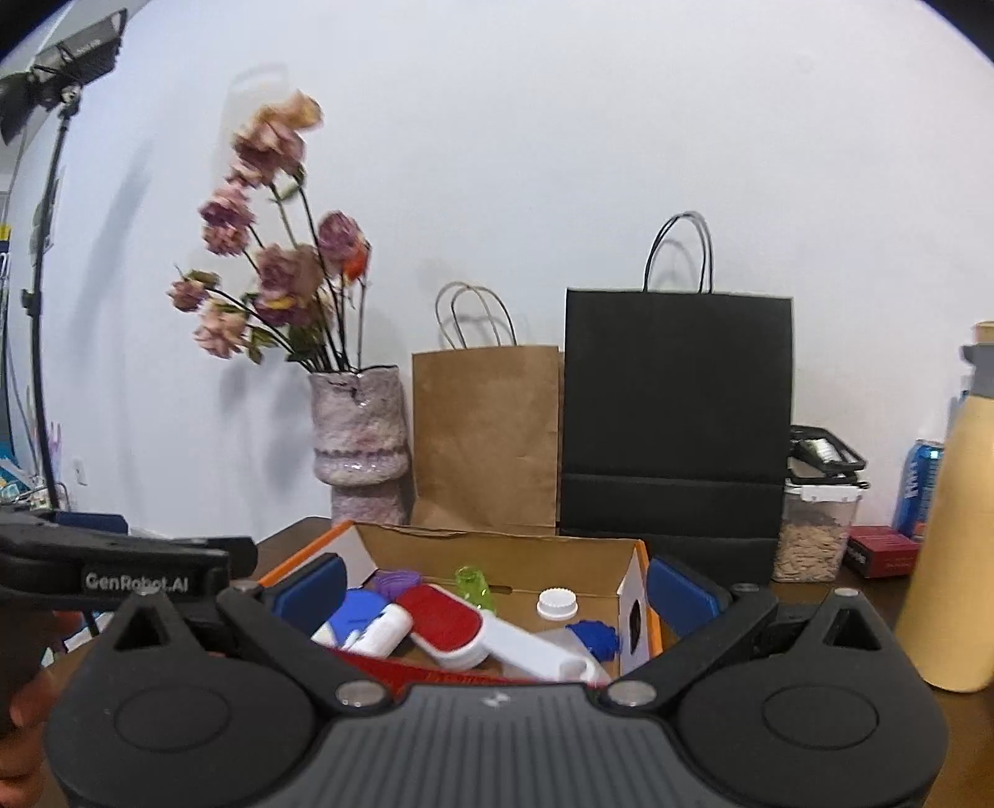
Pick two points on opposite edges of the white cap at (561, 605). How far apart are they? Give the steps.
Actual size ≈ 4.2 cm
Opposite edges: (536, 601), (578, 608)
Size in pixels = sqrt((578 - 536)^2 + (608 - 601)^2) = 43 px
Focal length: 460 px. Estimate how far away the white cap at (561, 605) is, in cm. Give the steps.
Distance from the camera = focal length * actual size / size in pixels = 460 * 4.2 / 43 = 44.9 cm
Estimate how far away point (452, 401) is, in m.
0.583
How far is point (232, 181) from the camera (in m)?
0.416
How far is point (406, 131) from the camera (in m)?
0.572
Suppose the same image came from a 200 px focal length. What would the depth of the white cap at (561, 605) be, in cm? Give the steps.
Distance from the camera = focal length * actual size / size in pixels = 200 * 4.2 / 43 = 19.5 cm
